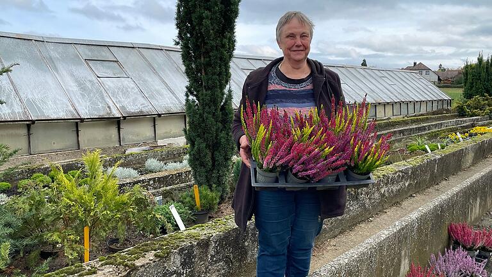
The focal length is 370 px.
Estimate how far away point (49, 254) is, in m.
2.562
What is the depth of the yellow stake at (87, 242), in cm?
241.8
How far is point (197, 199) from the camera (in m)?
3.781
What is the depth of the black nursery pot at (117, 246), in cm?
282.6
